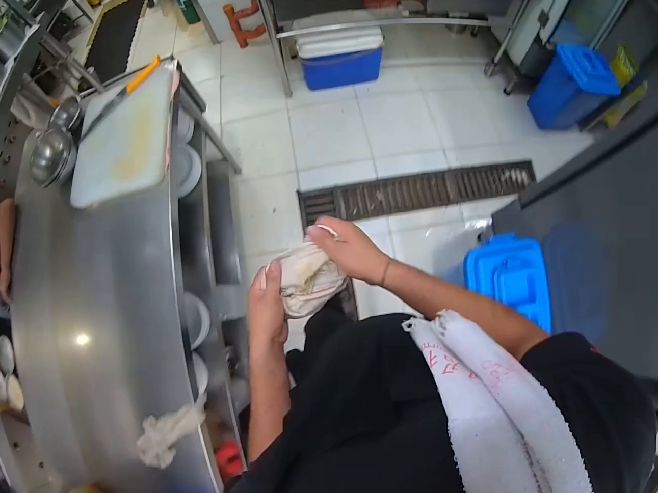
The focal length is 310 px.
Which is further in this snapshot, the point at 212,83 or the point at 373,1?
the point at 212,83

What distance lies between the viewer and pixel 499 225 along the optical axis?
1178mm

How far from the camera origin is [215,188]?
4.152 ft

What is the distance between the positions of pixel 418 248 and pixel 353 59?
101.1 cm

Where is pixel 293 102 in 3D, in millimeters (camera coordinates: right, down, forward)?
(-195, -823, 1658)

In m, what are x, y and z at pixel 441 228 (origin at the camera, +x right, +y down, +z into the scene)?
(0.562, -0.089, 1.489)

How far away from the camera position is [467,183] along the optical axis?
5.092 ft

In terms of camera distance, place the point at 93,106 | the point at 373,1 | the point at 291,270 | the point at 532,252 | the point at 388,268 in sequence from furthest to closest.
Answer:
the point at 373,1, the point at 532,252, the point at 93,106, the point at 291,270, the point at 388,268

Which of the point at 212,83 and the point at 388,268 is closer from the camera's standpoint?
the point at 388,268

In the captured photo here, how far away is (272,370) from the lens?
0.455 meters

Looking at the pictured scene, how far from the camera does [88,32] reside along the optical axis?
6.176 ft

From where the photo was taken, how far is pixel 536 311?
0.852m

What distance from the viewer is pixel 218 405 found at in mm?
895

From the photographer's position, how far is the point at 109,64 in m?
1.766

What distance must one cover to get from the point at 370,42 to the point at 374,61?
0.176m

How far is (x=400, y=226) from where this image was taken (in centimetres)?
151.7

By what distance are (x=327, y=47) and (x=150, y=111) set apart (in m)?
0.963

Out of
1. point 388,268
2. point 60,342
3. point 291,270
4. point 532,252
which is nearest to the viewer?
point 388,268

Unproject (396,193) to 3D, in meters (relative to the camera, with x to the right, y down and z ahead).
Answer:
(0.346, -0.272, 1.571)

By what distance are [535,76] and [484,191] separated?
847 mm

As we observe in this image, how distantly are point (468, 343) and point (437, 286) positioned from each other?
0.213m

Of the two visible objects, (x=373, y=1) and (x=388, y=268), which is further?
(x=373, y=1)

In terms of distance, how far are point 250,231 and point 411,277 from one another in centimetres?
118.4
